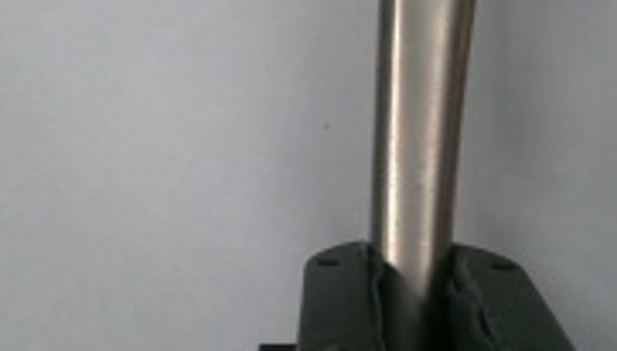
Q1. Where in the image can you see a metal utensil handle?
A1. (x=427, y=28)

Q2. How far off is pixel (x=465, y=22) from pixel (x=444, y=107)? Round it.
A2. approximately 0.01 m

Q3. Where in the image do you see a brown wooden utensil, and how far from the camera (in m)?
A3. not found

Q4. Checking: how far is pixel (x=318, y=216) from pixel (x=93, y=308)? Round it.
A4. approximately 0.04 m

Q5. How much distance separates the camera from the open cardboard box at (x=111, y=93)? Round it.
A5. open cardboard box not visible

